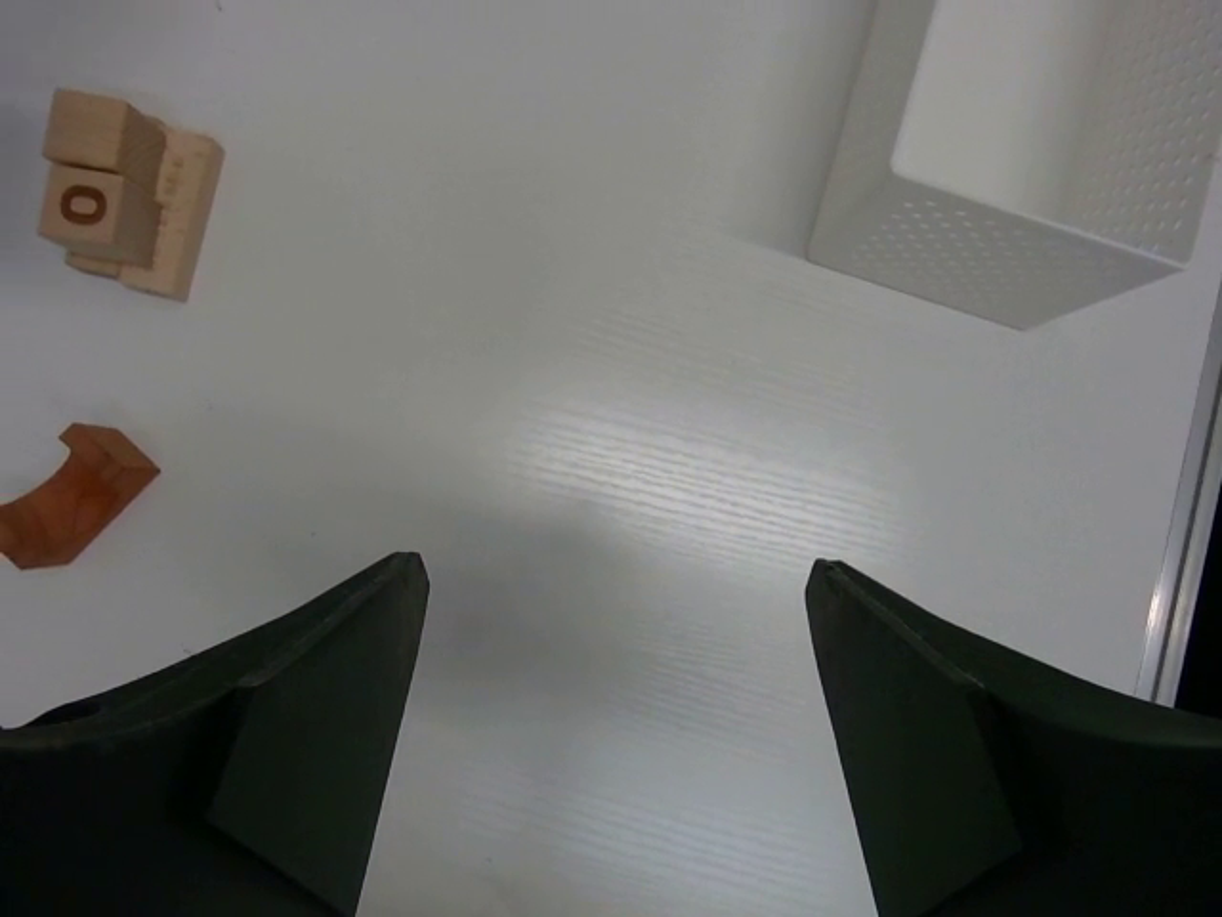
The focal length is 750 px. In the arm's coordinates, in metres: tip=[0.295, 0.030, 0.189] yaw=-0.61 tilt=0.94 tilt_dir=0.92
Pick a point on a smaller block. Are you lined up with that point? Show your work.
Smaller block: pixel (100, 214)
Where the gripper would land, going straight down: (594, 549)
Offset right in the picture ≈ -0.204 m
Offset up in the picture ≈ 0.140 m
Picture right, in the arm's axes = (cos(yaw), sin(yaw)) = (cos(-0.61), sin(-0.61)) = (0.820, -0.573)
Picture up, in the arm's axes = (-sin(yaw), cos(yaw)) = (0.573, 0.820)
Move = offset right × picture right + offset up × picture up = -0.204 × (0.820, -0.573) + 0.140 × (0.573, 0.820) = (-0.087, 0.232) m
New position = tip + move = (0.295, 0.030) + (-0.087, 0.232) = (0.208, 0.262) m
Length of the move = √((-0.087)² + 0.232²) = 0.248 m
Lined up (within 0.02 m)? 0.248 ≥ 0.02, so no
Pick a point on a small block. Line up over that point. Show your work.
Small block: pixel (193, 161)
Where the gripper would land, going straight down: (594, 549)
Offset right in the picture ≈ -0.183 m
Offset up in the picture ≈ 0.177 m
Picture right, in the arm's axes = (cos(yaw), sin(yaw)) = (cos(-0.61), sin(-0.61)) = (0.820, -0.573)
Picture up, in the arm's axes = (-sin(yaw), cos(yaw)) = (0.573, 0.820)
Move = offset right × picture right + offset up × picture up = -0.183 × (0.820, -0.573) + 0.177 × (0.573, 0.820) = (-0.049, 0.250) m
New position = tip + move = (0.295, 0.030) + (-0.049, 0.250) = (0.246, 0.280) m
Length of the move = √((-0.049)² + 0.250²) = 0.255 m
Lined up before the move (within 0.02 m)? 0.255 ≥ 0.02, so no
